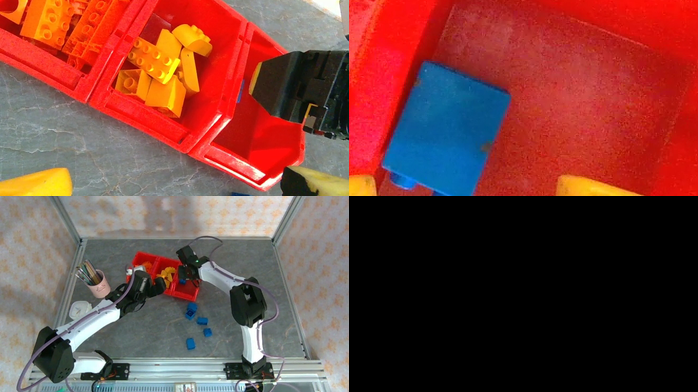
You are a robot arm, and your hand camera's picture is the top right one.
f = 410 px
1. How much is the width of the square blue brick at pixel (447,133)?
Around 3.1 cm, I'd say.
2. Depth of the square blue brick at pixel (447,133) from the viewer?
The square blue brick at pixel (447,133) sits about 13.5 cm away.
